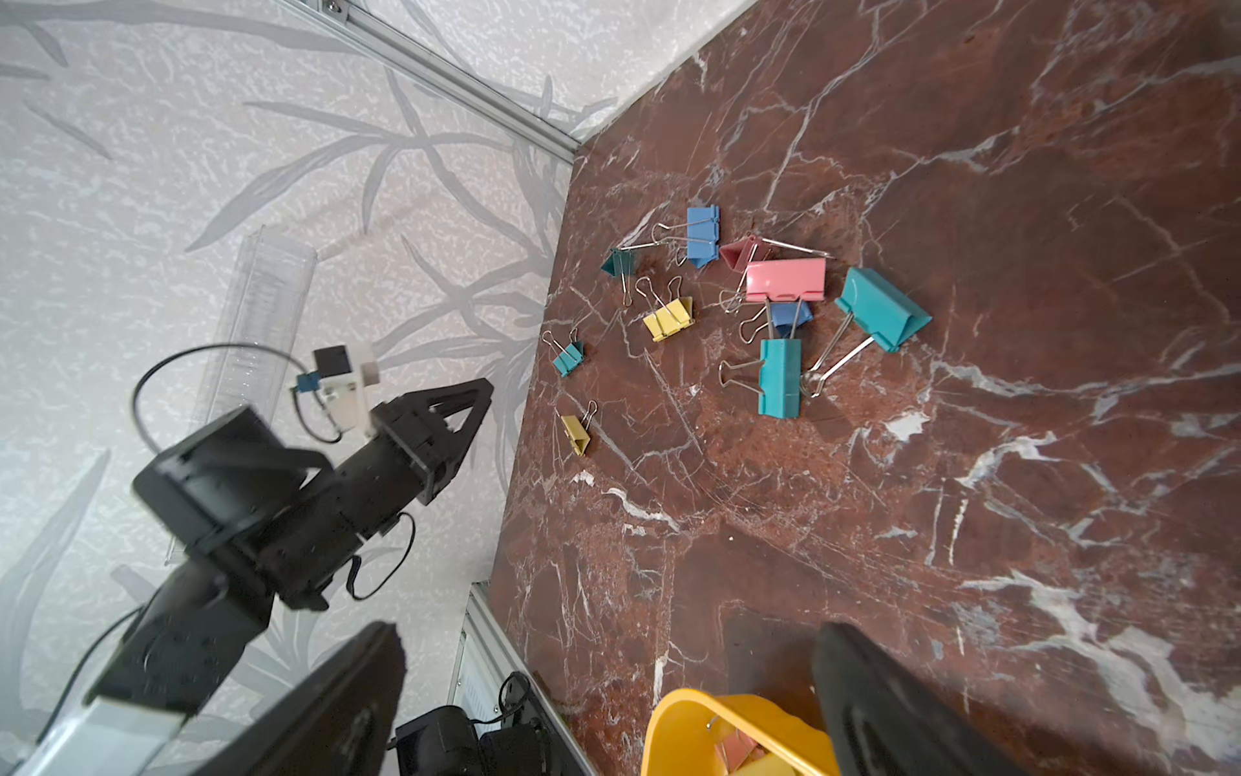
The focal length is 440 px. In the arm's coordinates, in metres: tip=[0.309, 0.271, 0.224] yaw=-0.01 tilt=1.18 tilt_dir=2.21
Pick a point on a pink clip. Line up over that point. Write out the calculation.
Pink clip: at (790, 279)
Going straight down, the gripper lands at: (984, 605)
Gap right in the picture: about -0.054 m
Gap up in the picture: about 0.190 m
Picture right, in the arm's axes = (cos(yaw), sin(yaw)) = (cos(-0.01), sin(-0.01)) = (1.000, -0.010)
Picture up, in the arm's axes = (-sin(yaw), cos(yaw)) = (0.010, 1.000)
Move = gap right * picture right + gap up * picture up = -0.054 * (1.000, -0.010) + 0.190 * (0.010, 1.000) = (-0.052, 0.191) m
Goal = tip + move = (0.309, 0.271) + (-0.052, 0.191) = (0.257, 0.462) m
Distance to move = sqrt((-0.052)^2 + 0.191^2) = 0.198 m
Lined up before moving (within 0.02 m)? 0.198 >= 0.02, so no
